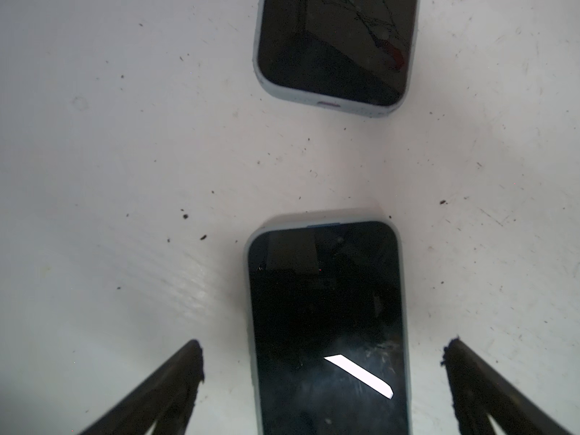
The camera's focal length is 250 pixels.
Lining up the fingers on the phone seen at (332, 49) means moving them 6 millimeters right and 100 millimeters up.
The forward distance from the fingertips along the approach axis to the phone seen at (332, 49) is 71 millimeters.
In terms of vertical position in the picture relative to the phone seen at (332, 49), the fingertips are further down.
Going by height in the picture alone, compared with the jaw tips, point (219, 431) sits lower.
